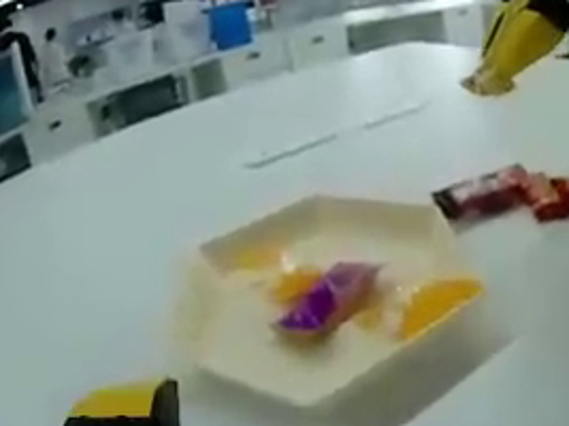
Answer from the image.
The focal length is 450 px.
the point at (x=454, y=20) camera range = 285.0 centimeters.
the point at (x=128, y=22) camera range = 609.1 centimeters.
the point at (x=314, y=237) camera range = 39.2 centimeters.
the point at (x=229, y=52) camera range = 241.3 centimeters.
